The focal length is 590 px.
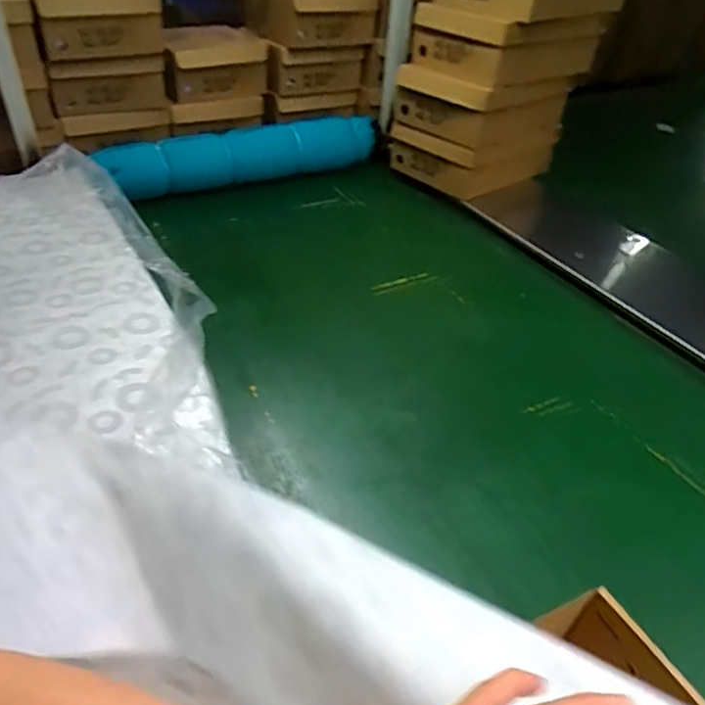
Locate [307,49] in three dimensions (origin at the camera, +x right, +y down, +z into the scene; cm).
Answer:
(-11.7, -78.2, 151.1)

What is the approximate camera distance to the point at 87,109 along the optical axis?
140.4 centimetres

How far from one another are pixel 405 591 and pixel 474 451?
412 millimetres

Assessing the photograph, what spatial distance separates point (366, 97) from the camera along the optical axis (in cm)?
159.8

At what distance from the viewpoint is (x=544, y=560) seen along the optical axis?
683mm

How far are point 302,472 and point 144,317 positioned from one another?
0.974 feet

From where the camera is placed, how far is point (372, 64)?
5.067 feet

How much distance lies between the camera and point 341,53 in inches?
58.78

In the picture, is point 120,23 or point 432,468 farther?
point 120,23

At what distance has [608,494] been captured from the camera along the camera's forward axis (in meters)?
0.741

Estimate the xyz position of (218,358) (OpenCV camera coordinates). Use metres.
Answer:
(-0.220, 0.011, 0.955)

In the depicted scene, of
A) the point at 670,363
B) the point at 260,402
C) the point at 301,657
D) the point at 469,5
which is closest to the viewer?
the point at 301,657

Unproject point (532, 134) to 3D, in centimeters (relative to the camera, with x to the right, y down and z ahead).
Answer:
(39.1, -47.8, 131.6)

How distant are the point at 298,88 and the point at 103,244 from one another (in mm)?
780

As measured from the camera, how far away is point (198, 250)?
1305 mm

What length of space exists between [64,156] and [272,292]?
490 millimetres

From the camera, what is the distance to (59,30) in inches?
49.34

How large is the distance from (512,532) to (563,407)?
0.239 metres

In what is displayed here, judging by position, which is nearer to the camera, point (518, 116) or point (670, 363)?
point (670, 363)

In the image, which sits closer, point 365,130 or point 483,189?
point 483,189

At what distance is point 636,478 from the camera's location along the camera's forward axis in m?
0.766

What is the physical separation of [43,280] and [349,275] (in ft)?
1.682

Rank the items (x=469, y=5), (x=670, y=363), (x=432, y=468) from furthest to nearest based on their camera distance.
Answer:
(x=469, y=5), (x=670, y=363), (x=432, y=468)
